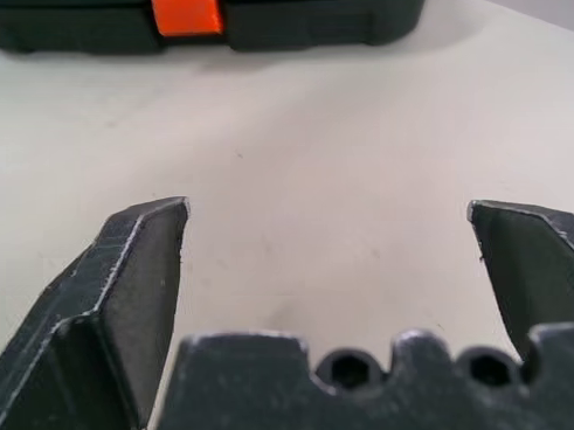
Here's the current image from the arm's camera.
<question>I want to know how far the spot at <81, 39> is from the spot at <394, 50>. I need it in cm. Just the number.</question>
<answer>15.7</answer>
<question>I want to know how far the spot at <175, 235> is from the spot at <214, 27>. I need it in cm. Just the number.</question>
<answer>14.7</answer>
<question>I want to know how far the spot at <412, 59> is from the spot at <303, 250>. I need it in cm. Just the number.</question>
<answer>13.1</answer>
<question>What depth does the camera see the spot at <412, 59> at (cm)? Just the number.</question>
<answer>22.8</answer>
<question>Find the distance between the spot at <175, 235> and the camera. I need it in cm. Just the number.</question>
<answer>9.6</answer>
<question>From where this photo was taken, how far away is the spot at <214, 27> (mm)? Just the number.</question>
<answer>211</answer>
